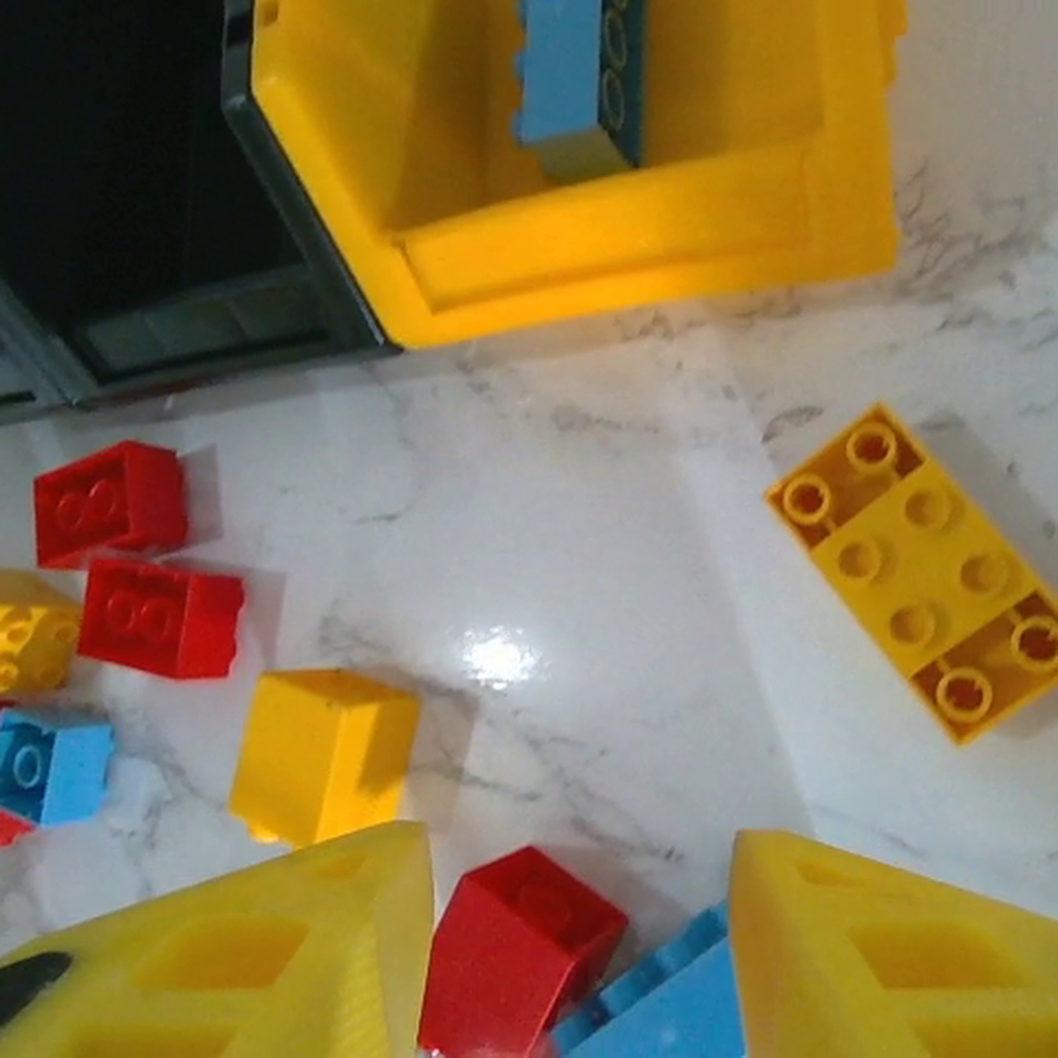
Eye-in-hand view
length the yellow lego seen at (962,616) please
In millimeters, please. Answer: 61 mm
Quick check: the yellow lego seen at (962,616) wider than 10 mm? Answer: yes
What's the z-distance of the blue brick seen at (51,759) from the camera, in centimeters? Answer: 27.5 cm
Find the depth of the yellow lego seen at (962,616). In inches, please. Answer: 6.5 in
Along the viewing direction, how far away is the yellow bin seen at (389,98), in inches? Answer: 8.2 in
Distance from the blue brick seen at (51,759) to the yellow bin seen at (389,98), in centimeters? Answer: 22.6 cm
